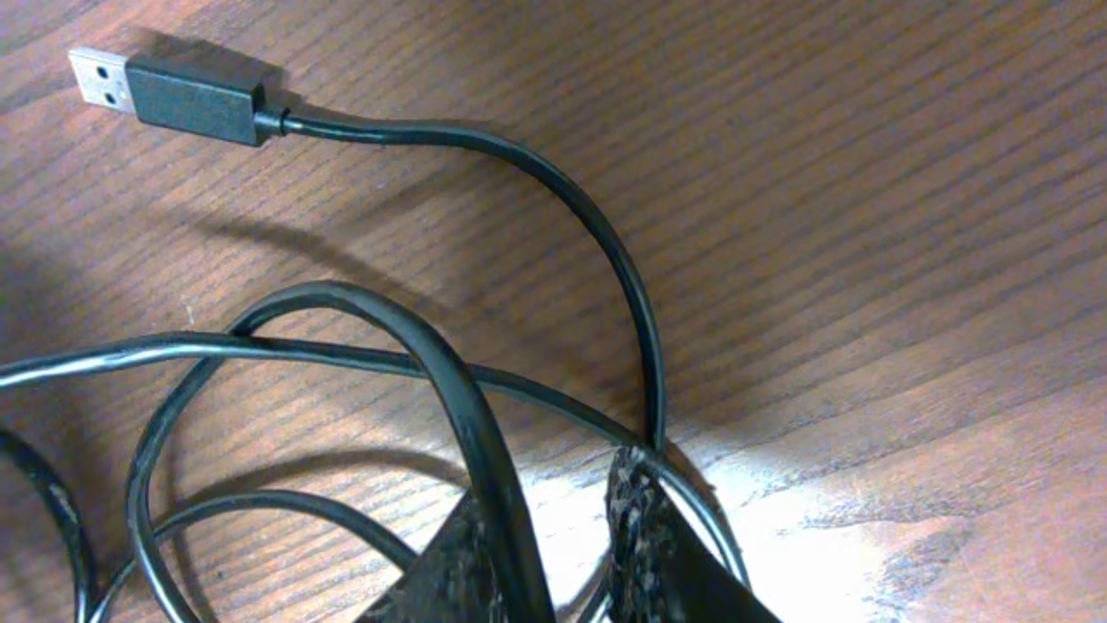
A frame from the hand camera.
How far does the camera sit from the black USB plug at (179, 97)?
Roughly 128 millimeters from the viewpoint.
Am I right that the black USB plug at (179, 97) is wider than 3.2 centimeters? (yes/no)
No
